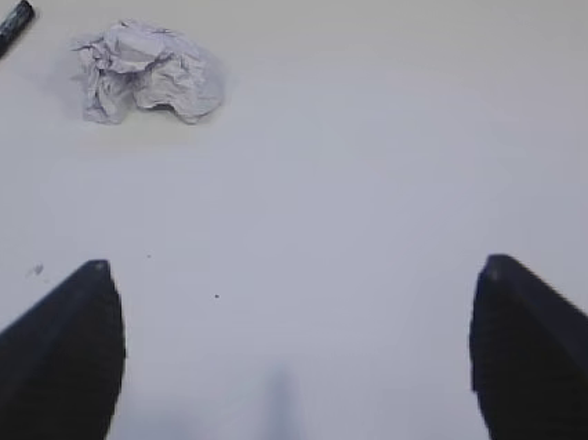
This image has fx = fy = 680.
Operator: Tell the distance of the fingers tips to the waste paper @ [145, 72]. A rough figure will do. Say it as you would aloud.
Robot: three hundred twelve millimetres
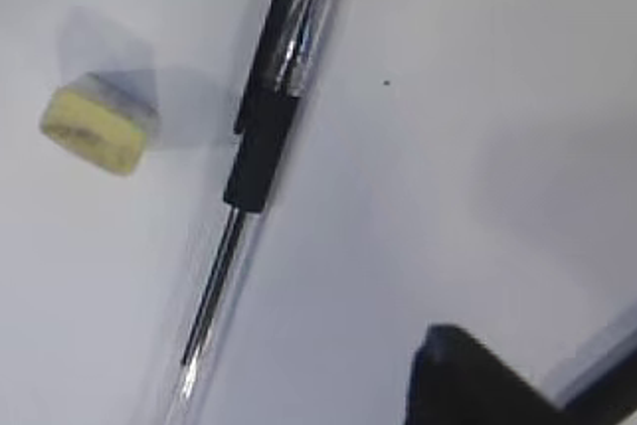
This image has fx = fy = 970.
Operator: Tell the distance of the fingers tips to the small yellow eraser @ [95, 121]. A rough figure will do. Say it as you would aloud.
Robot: ninety-four millimetres
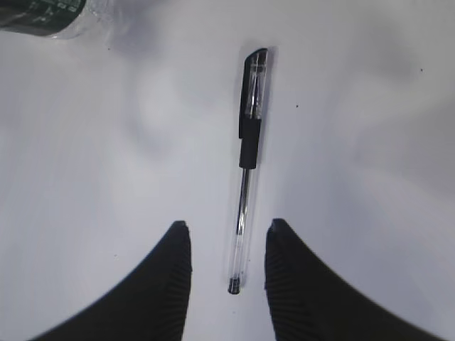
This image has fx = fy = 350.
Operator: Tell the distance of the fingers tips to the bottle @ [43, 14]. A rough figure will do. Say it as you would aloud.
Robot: one hundred thirty-seven millimetres
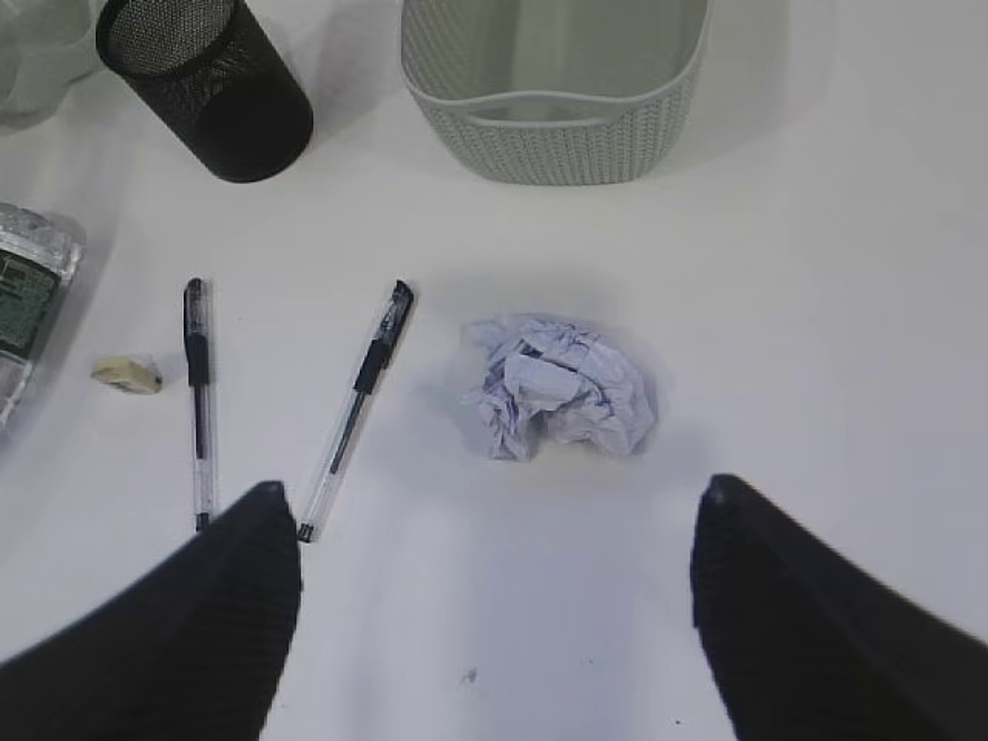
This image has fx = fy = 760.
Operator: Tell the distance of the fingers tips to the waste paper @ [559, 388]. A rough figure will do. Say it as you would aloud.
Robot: two hundred thirty-four millimetres
